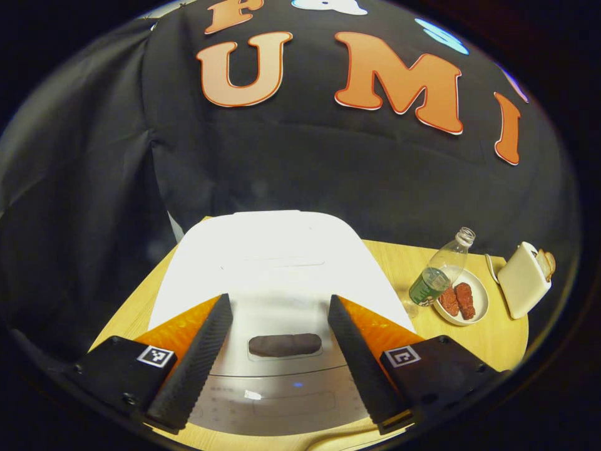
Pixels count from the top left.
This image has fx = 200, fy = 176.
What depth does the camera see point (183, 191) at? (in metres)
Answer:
Estimated at 0.709 m.
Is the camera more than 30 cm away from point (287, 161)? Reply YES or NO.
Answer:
YES.
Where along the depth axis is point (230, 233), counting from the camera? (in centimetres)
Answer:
Maybe 22.4 cm.
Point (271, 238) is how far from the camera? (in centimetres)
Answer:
Close to 22.2 cm.
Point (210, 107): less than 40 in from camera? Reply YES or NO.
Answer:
YES.
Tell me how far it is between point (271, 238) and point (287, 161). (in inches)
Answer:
That's roughly 15.2 in.
